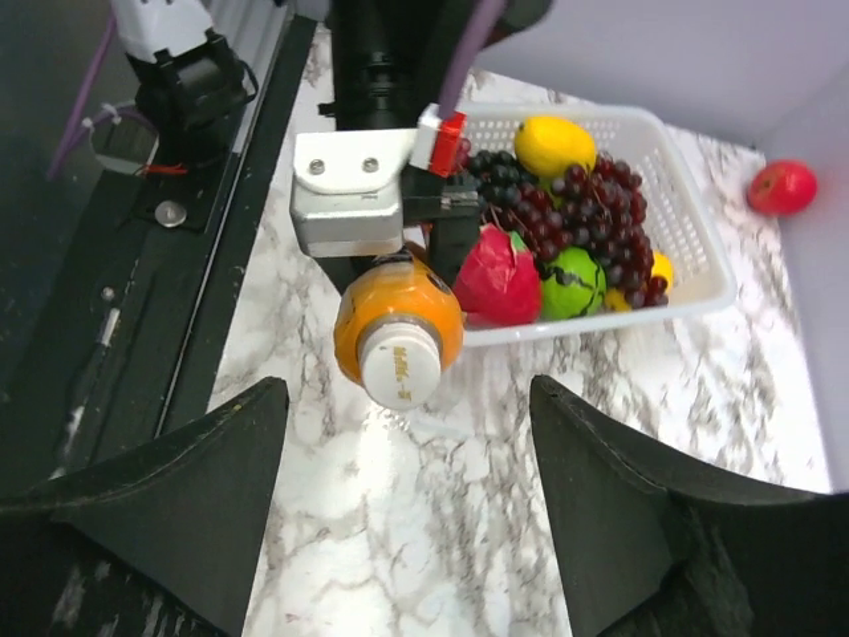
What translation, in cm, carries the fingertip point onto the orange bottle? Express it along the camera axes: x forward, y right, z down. [5.4, -0.5, -1.9]
